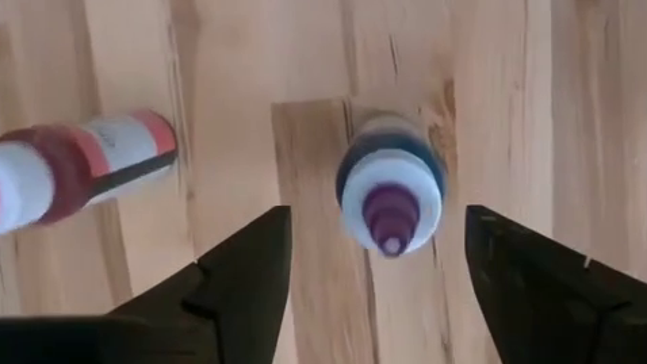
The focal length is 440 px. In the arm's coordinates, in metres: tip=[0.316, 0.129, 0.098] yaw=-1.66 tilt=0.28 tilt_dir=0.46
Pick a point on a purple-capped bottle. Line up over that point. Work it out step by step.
Purple-capped bottle: at (390, 172)
Where the gripper would land: (383, 222)
Error right in the image ≈ 0.002 m
Error up in the image ≈ 0.012 m
Image right, in the arm's axes = (cos(yaw), sin(yaw)) = (cos(-1.66), sin(-1.66)) = (-0.089, -0.996)
Image up, in the arm's axes = (-sin(yaw), cos(yaw)) = (0.996, -0.089)
Move = error right · image right + error up · image up = 0.002 · (-0.089, -0.996) + 0.012 · (0.996, -0.089) = (0.012, -0.003) m
Target = tip + move = (0.316, 0.129) + (0.012, -0.003) = (0.328, 0.126) m
Distance to move = √(0.012² + (-0.003)²) = 0.012 m
Already lined up (within 0.02 m)? 0.012 < 0.02, so yes
